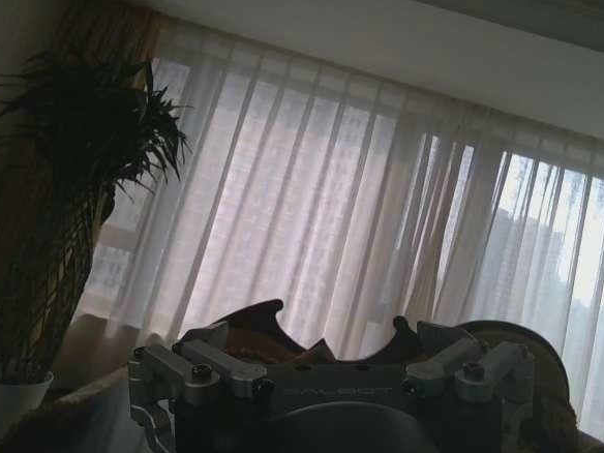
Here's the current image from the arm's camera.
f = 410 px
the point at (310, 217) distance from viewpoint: 242.0 centimetres
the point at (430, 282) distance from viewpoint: 237.4 centimetres
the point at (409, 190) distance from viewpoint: 245.9 centimetres
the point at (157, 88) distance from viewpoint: 247.1 centimetres
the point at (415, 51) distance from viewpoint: 201.6 centimetres
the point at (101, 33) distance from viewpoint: 236.1 centimetres
